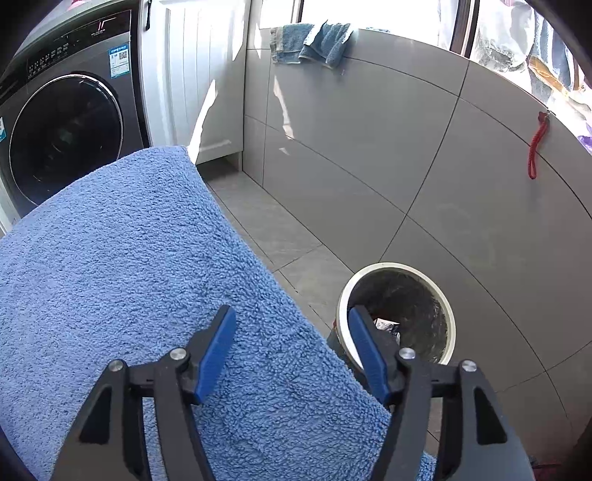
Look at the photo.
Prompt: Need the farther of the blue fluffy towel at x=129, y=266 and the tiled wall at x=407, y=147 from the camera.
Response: The tiled wall

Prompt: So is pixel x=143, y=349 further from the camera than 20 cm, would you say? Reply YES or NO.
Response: NO

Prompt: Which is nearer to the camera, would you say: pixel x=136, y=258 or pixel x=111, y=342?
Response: Pixel x=111, y=342

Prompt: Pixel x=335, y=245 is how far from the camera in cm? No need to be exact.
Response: ~76 cm

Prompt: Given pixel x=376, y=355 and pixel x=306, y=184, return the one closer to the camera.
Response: Pixel x=376, y=355

